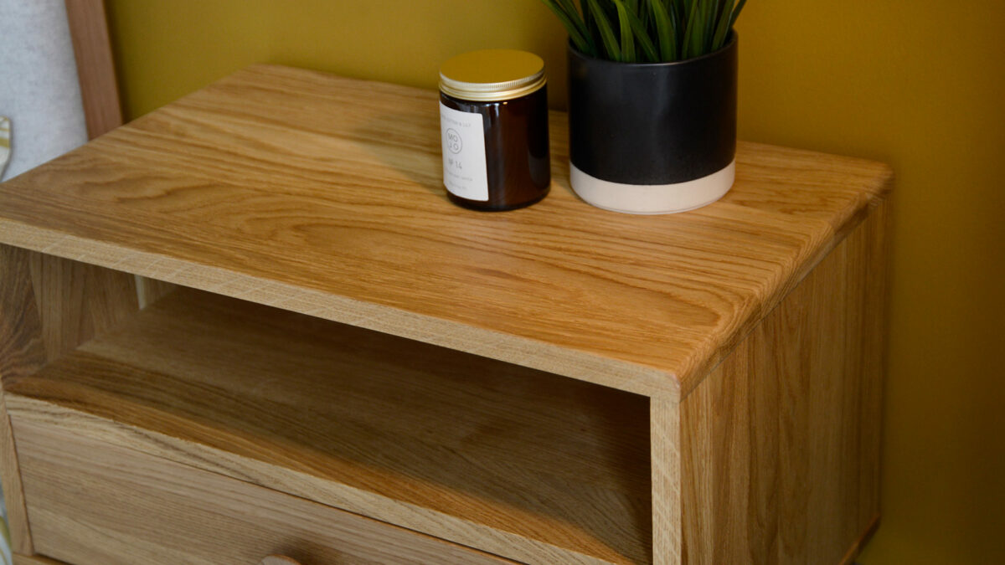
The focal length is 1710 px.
Query: Let me know the depth of the black and white plant pot @ (653, 131). (Unit: inches)
Result: 42.3
Query: The amber glass candle jar — depth in inches?
Result: 42.9
Query: Depth of the surface at (985, 206) from the viewer in inches?
Result: 45.6
Query: Work out how far the surface at (942, 249) is from the gold metal lid @ (492, 74). (Unit: inches)
Result: 13.6
Query: Compute the depth of the surface at (965, 2) in camera coordinates. (Unit: inches)
Result: 44.1
Query: camera to the gold metal lid distance pls
(Unit: inches)
Result: 43.0
